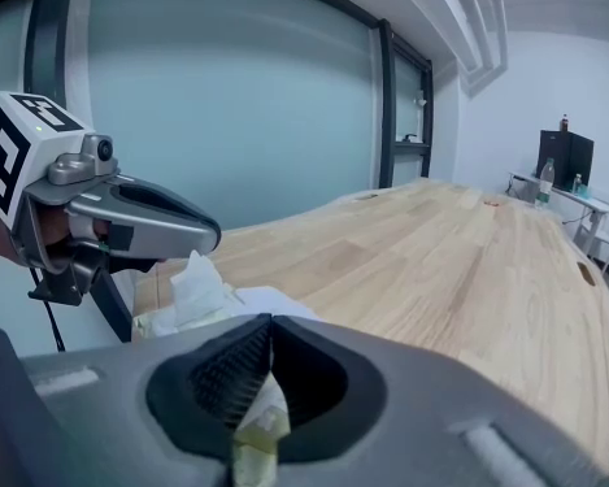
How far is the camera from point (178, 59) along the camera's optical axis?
42.0cm

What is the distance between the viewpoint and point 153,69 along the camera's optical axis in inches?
15.27

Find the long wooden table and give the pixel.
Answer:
[472, 270]

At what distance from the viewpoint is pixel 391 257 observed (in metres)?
0.350

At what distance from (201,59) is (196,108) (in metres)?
0.198

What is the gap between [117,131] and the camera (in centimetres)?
40.7

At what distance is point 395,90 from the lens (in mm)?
1068

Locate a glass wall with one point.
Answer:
(225,86)

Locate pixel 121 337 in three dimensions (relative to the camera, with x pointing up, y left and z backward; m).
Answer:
(-0.417, 0.720, -0.567)

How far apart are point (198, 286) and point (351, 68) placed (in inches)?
53.75

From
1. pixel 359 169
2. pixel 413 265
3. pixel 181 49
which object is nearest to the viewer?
pixel 413 265

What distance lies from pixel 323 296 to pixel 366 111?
51.84 inches

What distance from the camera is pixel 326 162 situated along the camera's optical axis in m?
1.060

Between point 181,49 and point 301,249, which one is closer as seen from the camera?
point 301,249

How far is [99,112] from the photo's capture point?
0.337 meters

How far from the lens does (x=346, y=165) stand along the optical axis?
1.172 meters

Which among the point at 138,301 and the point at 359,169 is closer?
the point at 138,301

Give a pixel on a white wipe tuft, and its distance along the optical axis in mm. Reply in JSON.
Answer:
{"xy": [196, 281], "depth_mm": 117}

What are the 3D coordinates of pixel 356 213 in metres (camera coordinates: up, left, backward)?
(0.082, -0.147, -0.553)

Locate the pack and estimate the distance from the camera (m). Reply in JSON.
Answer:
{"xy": [259, 307], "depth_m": 0.174}

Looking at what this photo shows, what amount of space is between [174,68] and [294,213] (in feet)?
2.803
